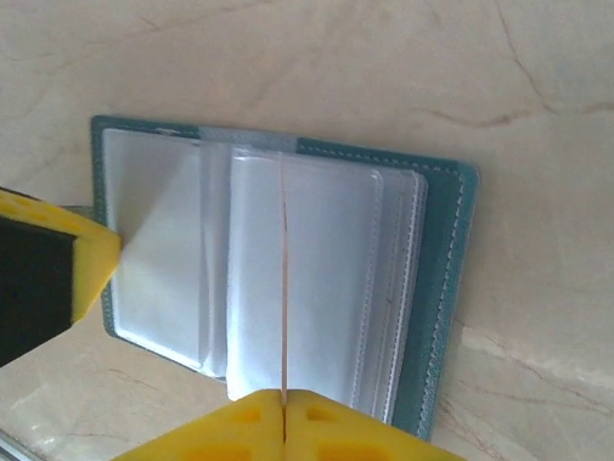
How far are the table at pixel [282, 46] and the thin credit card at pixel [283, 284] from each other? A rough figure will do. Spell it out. seventy-nine millimetres
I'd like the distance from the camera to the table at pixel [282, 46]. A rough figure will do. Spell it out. one hundred fifty-five millimetres
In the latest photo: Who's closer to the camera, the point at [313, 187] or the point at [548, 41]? the point at [548, 41]
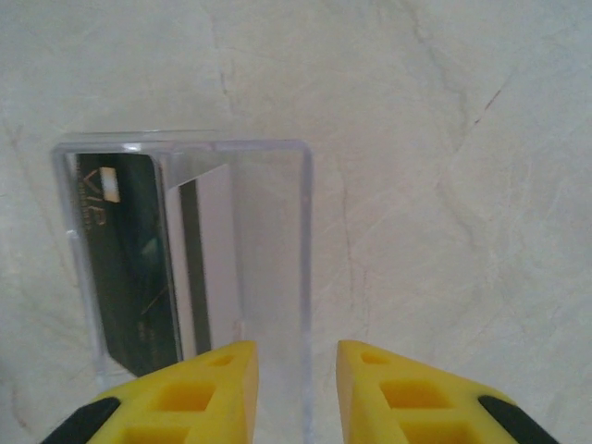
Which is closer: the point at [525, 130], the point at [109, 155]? the point at [109, 155]
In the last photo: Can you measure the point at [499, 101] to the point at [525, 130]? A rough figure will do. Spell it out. twenty millimetres
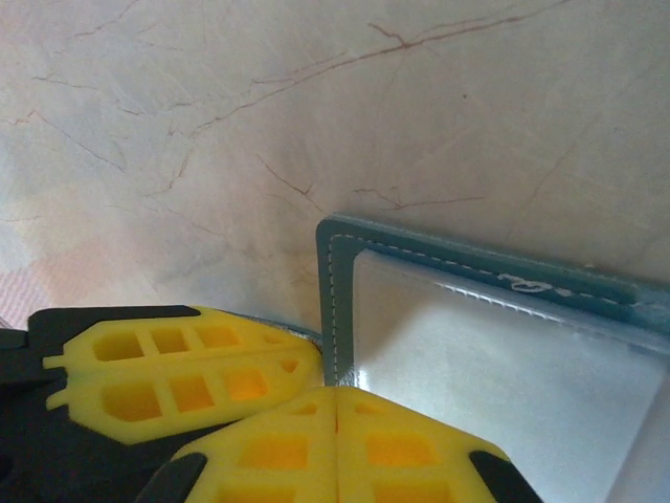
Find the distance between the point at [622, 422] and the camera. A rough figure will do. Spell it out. sixty-five millimetres
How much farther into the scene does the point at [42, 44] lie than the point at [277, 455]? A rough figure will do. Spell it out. sixty-seven millimetres
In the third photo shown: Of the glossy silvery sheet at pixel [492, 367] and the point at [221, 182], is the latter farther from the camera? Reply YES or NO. YES
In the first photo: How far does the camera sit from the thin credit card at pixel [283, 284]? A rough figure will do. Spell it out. one hundred sixty-six millimetres
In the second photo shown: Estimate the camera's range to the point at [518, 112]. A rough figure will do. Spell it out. one hundred sixty millimetres
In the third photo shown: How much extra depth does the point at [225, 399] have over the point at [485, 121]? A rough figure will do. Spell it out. twenty-one millimetres
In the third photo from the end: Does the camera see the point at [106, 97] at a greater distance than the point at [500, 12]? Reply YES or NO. YES
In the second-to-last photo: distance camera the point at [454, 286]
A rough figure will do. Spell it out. one hundred eighty millimetres
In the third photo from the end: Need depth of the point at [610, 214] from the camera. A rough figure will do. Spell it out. one hundred twenty-six millimetres
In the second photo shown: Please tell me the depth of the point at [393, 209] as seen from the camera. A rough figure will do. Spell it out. one hundred sixty-four millimetres
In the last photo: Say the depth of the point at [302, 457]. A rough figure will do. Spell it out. seventy millimetres
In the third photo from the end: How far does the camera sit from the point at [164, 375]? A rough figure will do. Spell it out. two hundred eighteen millimetres
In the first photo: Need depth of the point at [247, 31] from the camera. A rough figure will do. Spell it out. one hundred fifty-nine millimetres
